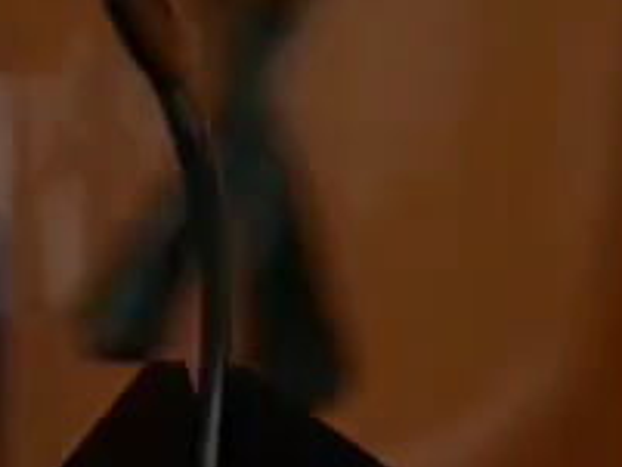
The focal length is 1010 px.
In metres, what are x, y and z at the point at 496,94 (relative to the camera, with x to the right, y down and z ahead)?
(0.034, -0.027, 0.202)

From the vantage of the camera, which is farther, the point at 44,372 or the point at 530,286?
the point at 530,286

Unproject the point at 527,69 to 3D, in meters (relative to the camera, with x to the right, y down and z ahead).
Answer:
(0.040, -0.031, 0.201)

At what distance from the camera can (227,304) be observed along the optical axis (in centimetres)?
19.9

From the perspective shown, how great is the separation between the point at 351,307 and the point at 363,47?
54 millimetres

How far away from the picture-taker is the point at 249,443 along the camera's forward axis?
8.3 centimetres

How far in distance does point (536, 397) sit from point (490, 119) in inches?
2.46

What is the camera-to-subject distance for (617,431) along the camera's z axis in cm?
21.0

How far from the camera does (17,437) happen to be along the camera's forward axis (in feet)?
0.636

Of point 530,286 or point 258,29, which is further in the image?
point 530,286

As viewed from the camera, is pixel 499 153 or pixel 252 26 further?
pixel 499 153

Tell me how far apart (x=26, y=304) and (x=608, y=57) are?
4.62 inches

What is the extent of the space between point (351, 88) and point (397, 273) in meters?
0.042

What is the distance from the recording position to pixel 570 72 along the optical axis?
20.2cm

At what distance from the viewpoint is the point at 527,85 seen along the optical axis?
7.97 inches

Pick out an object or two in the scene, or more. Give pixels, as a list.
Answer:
- dark fork (215, 338)

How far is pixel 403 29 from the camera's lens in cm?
19.1

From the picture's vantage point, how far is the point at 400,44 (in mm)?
192
